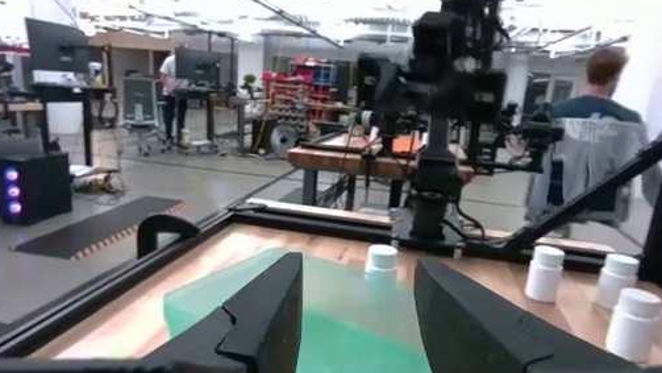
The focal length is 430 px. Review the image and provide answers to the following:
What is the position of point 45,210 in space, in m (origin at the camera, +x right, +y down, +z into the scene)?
(-2.202, 0.183, 3.222)

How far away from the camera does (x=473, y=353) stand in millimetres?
71

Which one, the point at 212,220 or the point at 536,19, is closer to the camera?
the point at 212,220

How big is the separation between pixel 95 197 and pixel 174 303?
407.5 cm

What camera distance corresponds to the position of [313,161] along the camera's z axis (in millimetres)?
1721

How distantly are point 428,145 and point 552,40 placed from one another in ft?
15.468

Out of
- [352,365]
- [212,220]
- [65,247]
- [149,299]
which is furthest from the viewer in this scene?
[65,247]

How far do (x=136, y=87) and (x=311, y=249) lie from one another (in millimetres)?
4948

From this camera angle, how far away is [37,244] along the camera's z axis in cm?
277.0

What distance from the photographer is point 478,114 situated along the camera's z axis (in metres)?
0.505

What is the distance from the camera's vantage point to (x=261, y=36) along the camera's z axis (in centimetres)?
528.5

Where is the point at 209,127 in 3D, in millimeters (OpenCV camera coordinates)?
(-1542, -750, 5432)

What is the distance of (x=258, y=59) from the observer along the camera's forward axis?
5370 mm

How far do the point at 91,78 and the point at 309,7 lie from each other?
8.342 ft

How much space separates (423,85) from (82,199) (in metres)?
4.043

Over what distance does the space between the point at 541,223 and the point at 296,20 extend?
15.961 feet

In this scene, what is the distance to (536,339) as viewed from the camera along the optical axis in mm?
63

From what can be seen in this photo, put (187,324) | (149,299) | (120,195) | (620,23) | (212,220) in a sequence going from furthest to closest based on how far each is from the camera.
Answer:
(620,23) → (120,195) → (212,220) → (149,299) → (187,324)

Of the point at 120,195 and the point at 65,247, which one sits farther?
the point at 120,195

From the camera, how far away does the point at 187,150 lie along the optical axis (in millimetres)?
5600

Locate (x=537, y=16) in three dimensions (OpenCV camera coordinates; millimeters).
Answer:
(2182, -1792, 4576)

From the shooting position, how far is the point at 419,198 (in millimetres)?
747

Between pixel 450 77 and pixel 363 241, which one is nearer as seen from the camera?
pixel 450 77
